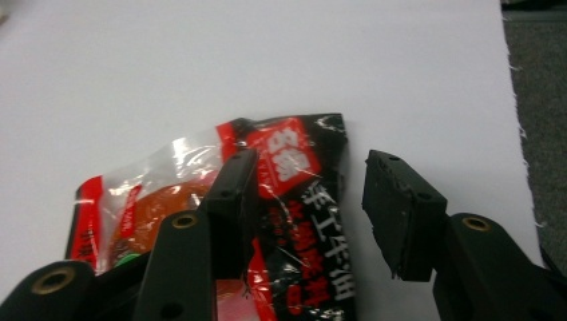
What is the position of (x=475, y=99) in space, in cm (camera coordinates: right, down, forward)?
(10.2, -3.2, 15.3)

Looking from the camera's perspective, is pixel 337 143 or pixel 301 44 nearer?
pixel 337 143

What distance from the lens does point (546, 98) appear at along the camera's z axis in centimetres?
87.0

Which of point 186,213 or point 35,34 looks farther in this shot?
point 35,34

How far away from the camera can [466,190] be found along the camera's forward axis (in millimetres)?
131

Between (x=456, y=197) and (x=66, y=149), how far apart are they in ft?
0.805

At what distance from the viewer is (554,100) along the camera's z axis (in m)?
0.861

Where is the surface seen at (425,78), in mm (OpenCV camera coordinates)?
(83, -47, 167)

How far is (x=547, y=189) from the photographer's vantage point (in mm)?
748

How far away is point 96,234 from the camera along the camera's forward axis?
12.4 centimetres

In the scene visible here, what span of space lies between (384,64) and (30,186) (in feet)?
0.806

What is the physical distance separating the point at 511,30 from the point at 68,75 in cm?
132.4

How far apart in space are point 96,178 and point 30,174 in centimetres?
10.1

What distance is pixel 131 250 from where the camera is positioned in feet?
0.383

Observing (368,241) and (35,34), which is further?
(35,34)

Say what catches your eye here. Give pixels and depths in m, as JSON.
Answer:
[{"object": "red snack packet", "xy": [294, 221], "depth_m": 0.114}]

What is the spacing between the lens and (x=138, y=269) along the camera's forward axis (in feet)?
0.218

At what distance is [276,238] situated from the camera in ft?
0.368
